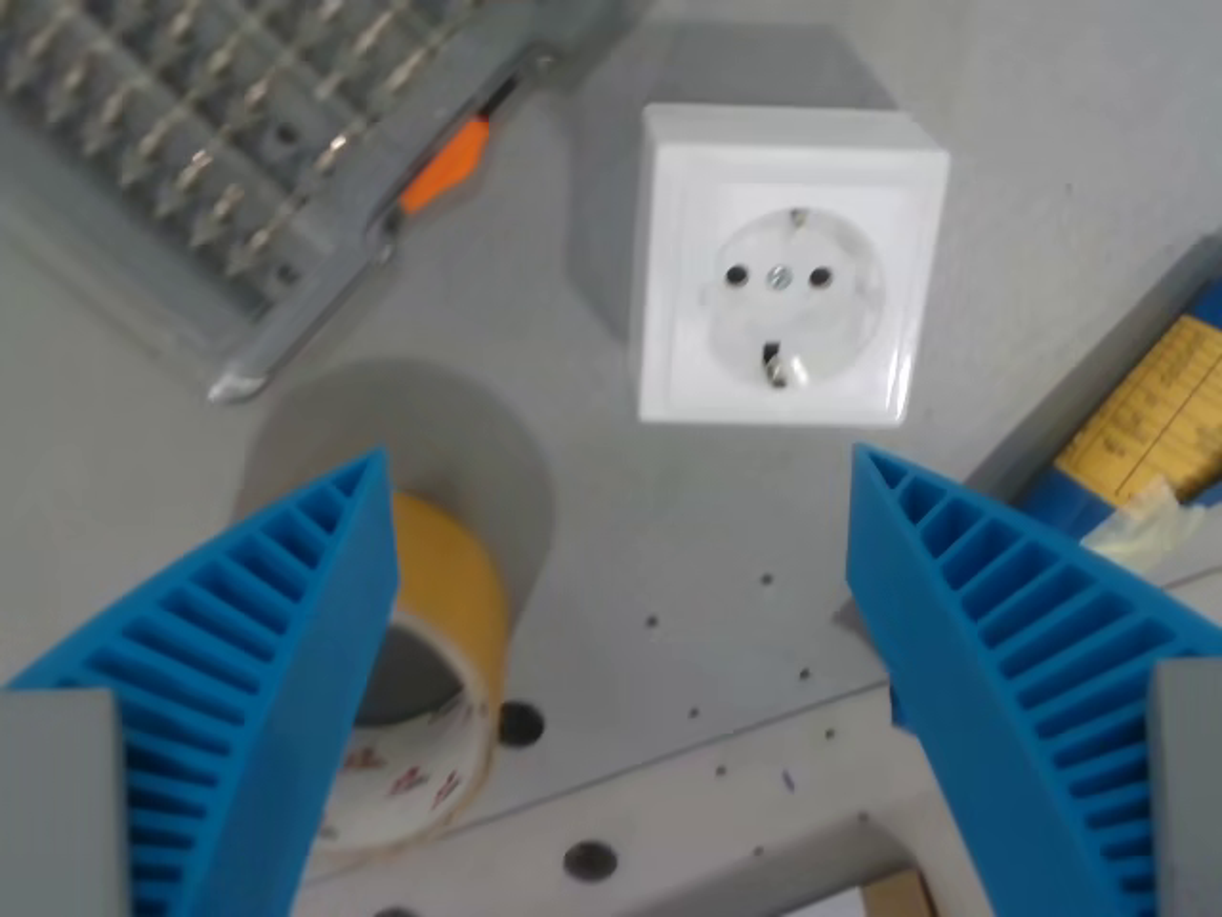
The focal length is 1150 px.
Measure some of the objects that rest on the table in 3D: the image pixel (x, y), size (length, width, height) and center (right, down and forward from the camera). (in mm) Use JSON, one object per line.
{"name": "white power socket", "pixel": [783, 256], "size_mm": [62, 62, 51], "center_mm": [36, -47, 269]}

